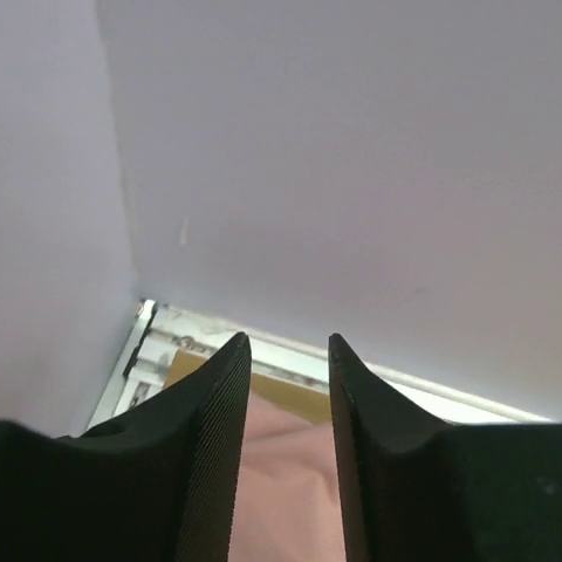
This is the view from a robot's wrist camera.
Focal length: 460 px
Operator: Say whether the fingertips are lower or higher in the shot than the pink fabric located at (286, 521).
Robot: Higher
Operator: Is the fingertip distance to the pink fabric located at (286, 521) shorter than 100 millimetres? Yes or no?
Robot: No
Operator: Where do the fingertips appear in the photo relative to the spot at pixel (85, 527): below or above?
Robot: Above
